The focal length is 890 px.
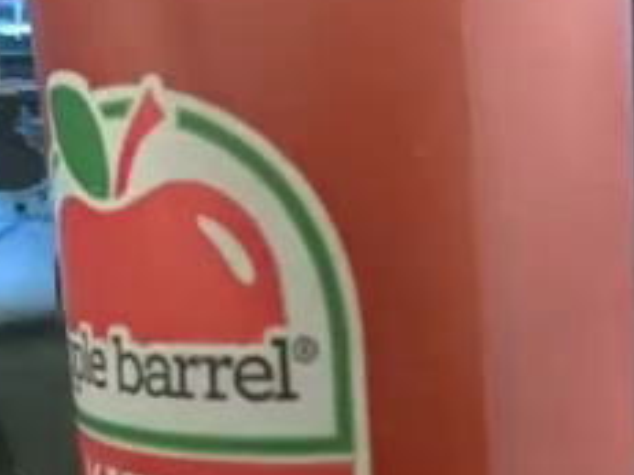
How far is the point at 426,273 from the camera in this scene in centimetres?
5.5

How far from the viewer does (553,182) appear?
58 mm

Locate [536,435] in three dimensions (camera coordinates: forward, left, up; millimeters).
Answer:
(58, -14, -13)

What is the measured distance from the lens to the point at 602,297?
0.202ft

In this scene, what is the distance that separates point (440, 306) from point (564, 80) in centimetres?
1.7

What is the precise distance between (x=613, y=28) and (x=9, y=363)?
0.13 metres

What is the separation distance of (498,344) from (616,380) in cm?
1.2

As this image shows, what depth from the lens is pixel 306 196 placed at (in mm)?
55

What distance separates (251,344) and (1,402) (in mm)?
115

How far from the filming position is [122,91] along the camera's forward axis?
5.7 cm

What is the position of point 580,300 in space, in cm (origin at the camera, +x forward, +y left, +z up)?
(6.0, -1.7, -0.4)

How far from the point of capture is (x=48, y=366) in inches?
6.33

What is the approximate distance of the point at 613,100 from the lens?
2.47 inches

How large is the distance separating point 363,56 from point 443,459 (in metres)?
0.03

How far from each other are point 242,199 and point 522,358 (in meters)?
0.02

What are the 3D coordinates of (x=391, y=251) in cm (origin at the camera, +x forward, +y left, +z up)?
(5.5, -0.4, -0.1)

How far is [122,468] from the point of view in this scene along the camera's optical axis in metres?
0.06

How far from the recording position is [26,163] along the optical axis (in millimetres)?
4329
